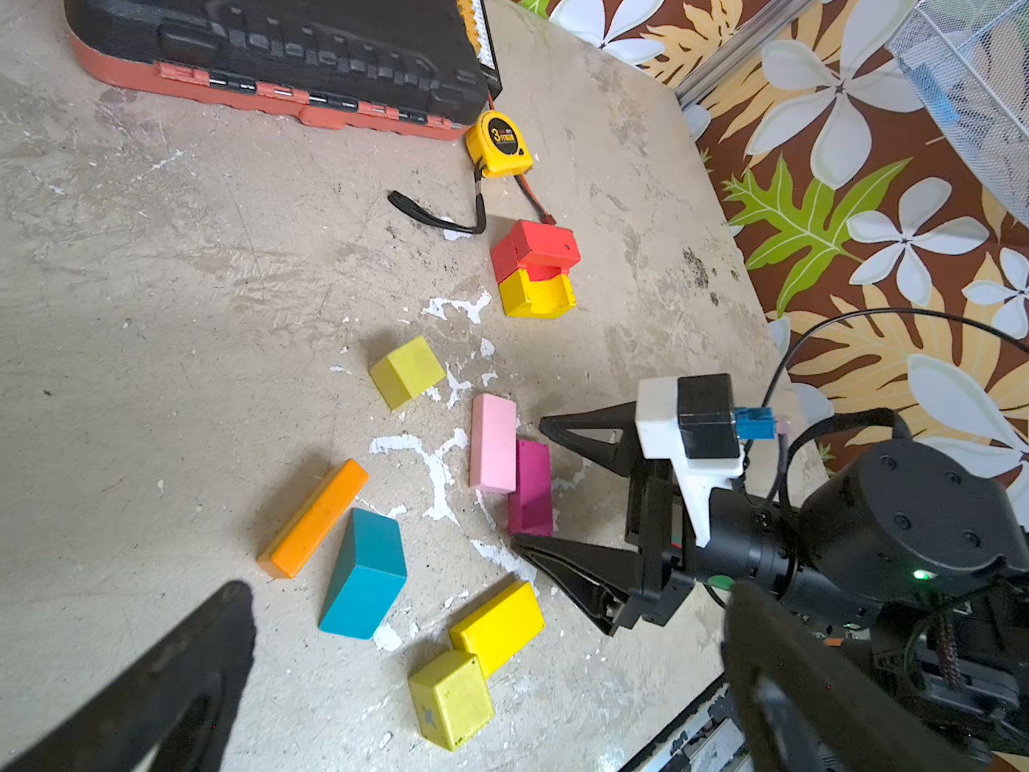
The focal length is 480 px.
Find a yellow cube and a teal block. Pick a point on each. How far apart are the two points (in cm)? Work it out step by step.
Yellow cube: pixel (451, 696), depth ≈ 24.2 cm
Teal block: pixel (366, 579), depth ≈ 24.1 cm
Offset across the image ≈ 7.1 cm
Depth offset = 24.2 - 24.1 = 0.1 cm
Straight-line distance = sqrt(offset across the image^2 + depth offset^2) = sqrt(7.1^2 + 0.1^2) = 7.1 cm
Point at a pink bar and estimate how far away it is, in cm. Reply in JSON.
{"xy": [494, 410], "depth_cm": 33.7}
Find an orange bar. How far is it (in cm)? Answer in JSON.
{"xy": [319, 513], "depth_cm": 23.4}
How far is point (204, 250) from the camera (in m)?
0.273
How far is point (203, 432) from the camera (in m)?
0.242
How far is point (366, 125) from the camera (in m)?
0.364
